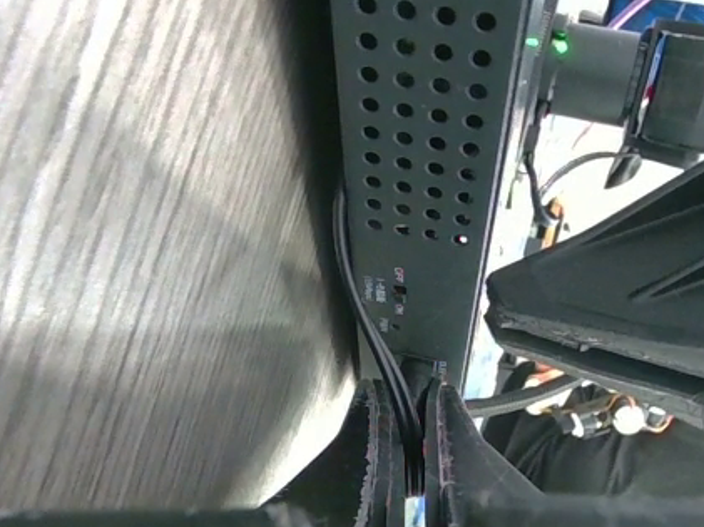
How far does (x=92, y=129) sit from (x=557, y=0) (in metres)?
0.434

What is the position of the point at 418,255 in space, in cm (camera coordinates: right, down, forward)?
(1.3, -0.1, 12.1)

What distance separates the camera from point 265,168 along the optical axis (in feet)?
0.337

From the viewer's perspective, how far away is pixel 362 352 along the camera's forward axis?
163mm

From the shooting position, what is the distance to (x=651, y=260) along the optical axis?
0.157 meters

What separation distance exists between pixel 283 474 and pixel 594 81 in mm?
376

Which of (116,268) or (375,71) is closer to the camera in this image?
(116,268)

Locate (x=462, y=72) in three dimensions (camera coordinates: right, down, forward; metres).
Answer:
(0.015, -0.026, 0.090)

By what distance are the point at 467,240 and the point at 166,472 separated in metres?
0.061

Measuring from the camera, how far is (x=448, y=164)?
103 millimetres

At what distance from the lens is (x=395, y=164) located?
107 millimetres

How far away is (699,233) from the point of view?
158mm

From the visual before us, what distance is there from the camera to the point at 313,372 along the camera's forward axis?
0.147 meters

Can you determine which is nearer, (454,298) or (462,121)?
(462,121)

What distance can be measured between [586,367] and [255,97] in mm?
111

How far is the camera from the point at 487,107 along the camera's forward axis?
0.093m

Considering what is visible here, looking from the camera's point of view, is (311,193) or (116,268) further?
(311,193)
